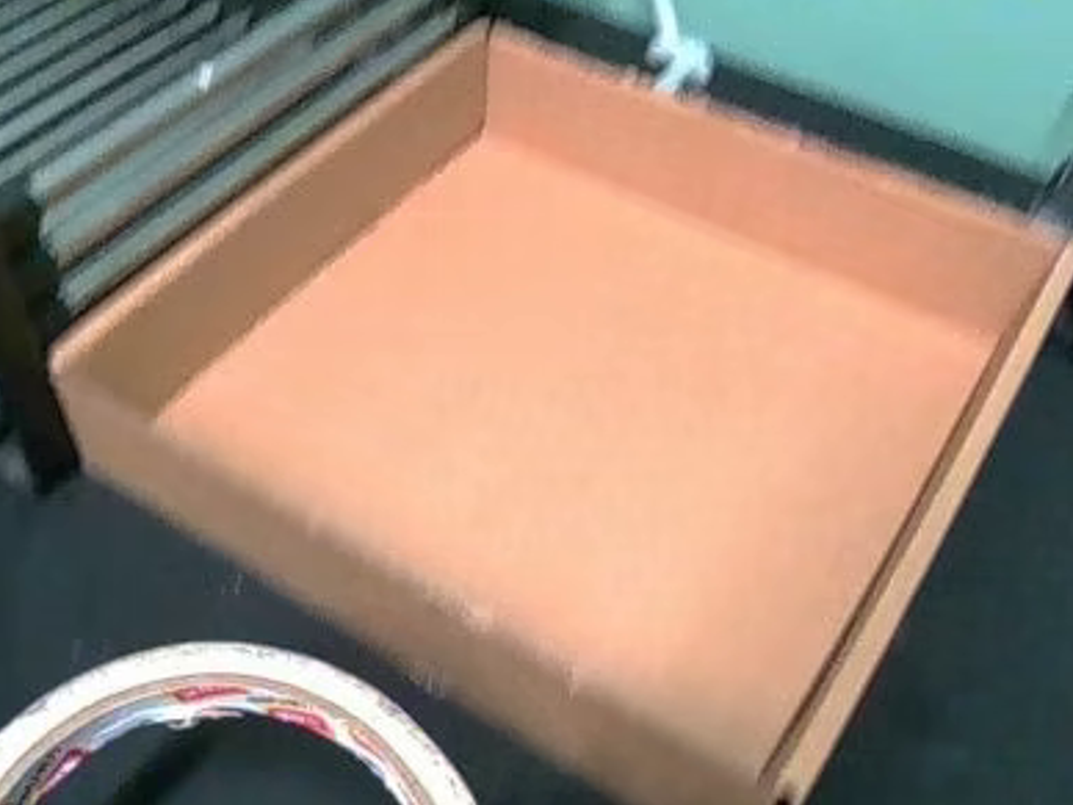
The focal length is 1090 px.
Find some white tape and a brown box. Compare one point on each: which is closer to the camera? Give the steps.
White tape: at (186, 684), depth: about 18.9 cm
Brown box: at (579, 380), depth: about 31.5 cm
Compare the depths: 18.9 < 31.5
Closer: white tape
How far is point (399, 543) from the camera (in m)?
0.279
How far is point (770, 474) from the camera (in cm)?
29.4
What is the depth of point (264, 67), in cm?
29.2
